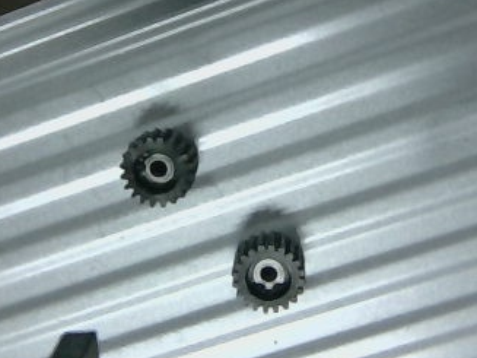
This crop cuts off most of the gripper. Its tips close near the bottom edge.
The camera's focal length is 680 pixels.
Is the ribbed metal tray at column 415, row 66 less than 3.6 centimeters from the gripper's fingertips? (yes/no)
no
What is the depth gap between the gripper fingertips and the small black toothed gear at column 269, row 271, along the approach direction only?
37 millimeters
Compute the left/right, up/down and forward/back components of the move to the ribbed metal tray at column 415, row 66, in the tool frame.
35 millimeters to the right; 63 millimeters up; 41 millimeters forward
